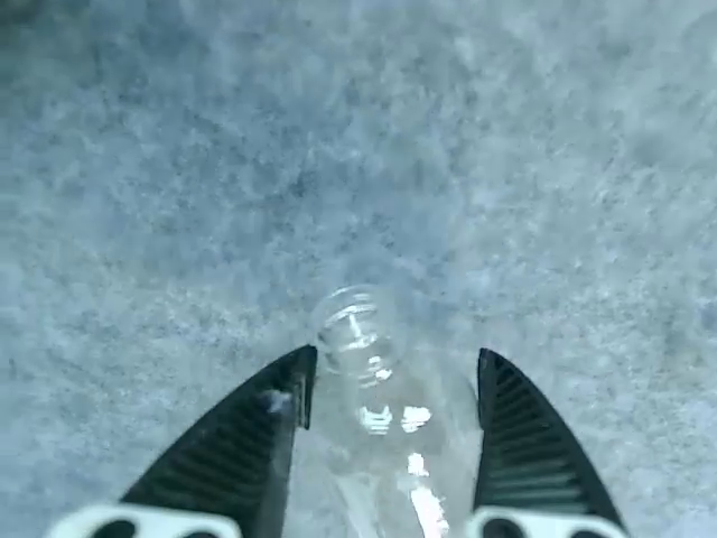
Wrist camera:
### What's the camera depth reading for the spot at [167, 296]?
Roughly 136 mm

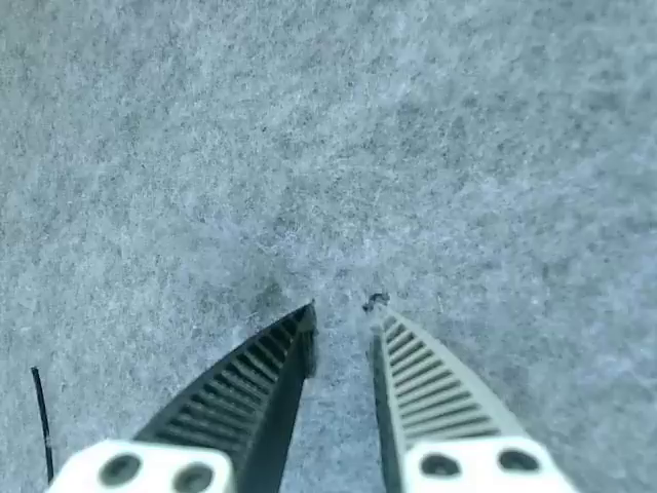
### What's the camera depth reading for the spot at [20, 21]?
Roughly 218 mm

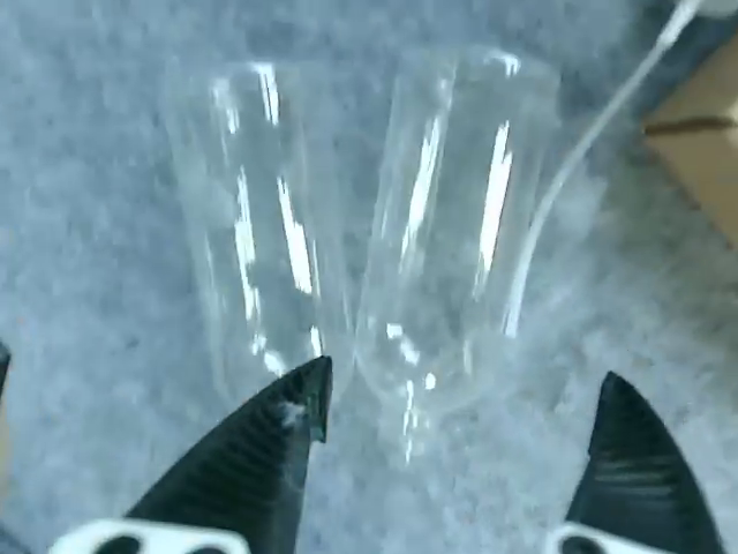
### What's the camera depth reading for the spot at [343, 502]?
Roughly 184 mm

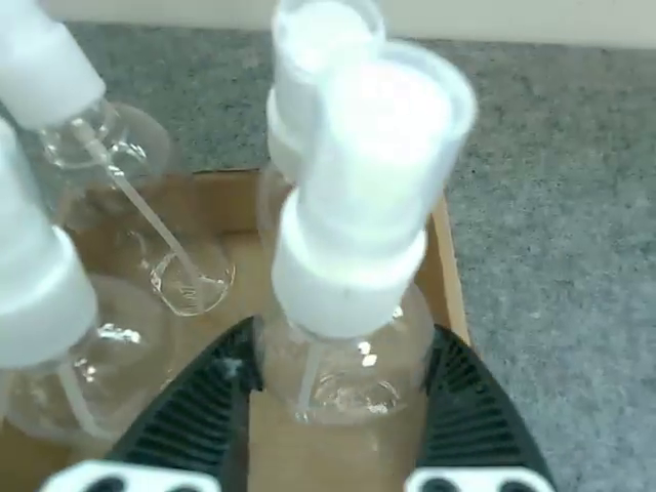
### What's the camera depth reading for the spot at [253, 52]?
Roughly 281 mm

